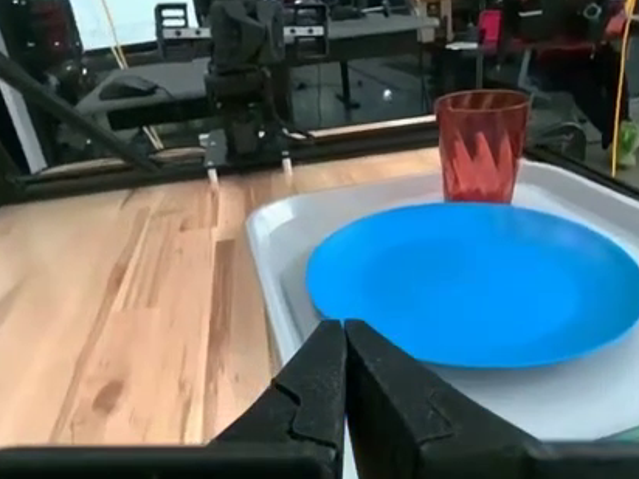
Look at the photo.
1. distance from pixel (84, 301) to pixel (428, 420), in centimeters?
44.0
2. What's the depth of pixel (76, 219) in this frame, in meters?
0.620
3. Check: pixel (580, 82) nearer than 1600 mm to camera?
no
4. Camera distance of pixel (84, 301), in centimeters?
44.0
